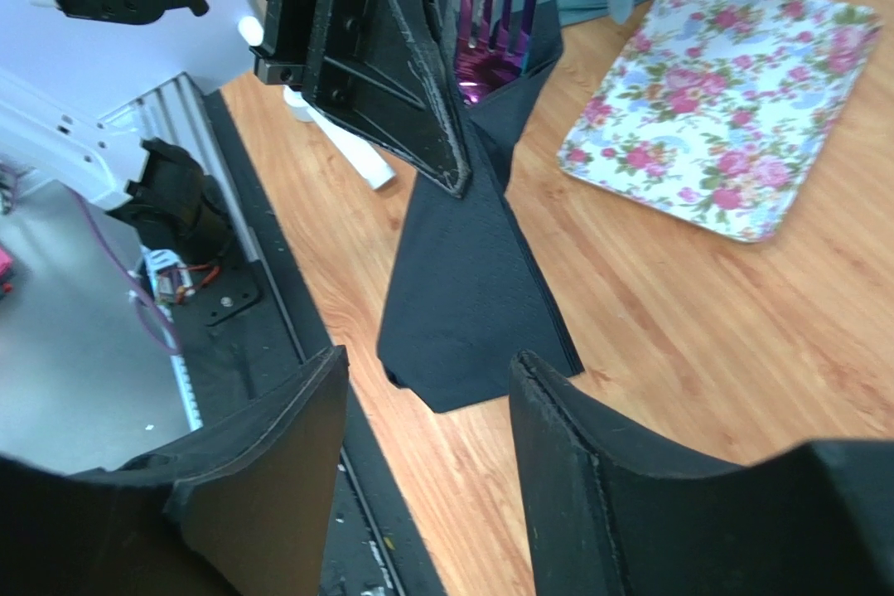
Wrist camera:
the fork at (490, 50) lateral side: Right
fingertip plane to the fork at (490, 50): 13.1 centimetres
